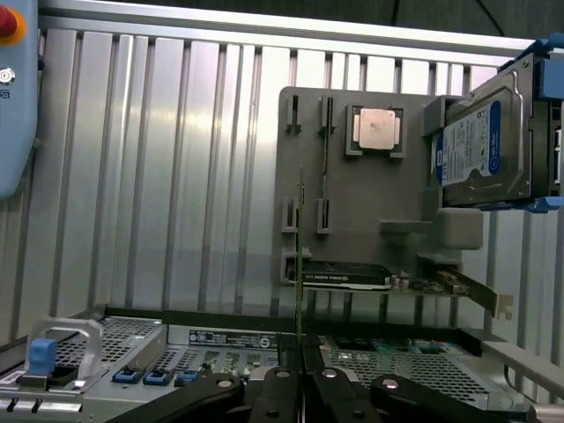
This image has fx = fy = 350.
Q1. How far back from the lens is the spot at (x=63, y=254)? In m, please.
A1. 0.371 m.

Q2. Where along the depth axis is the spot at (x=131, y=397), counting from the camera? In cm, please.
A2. 21.0 cm.

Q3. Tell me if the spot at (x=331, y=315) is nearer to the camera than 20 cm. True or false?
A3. False.

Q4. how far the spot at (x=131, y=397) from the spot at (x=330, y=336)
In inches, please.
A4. 8.2 in.

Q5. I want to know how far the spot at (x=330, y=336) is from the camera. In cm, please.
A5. 36.0 cm.

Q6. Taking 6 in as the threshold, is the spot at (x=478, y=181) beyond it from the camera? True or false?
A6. True.

